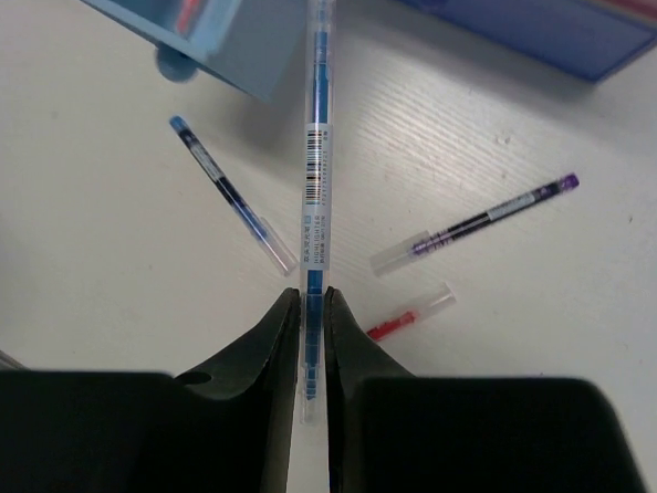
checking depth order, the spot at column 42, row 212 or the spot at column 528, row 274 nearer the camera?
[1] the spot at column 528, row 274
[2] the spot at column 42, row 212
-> [1] the spot at column 528, row 274
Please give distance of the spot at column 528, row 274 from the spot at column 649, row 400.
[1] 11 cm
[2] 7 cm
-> [1] 11 cm
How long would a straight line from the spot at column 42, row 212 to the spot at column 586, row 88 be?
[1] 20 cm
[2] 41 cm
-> [2] 41 cm
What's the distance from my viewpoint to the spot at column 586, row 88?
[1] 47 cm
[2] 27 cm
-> [2] 27 cm
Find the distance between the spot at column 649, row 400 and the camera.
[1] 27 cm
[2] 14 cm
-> [1] 27 cm
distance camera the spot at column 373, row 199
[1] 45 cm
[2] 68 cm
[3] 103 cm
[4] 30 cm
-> [4] 30 cm
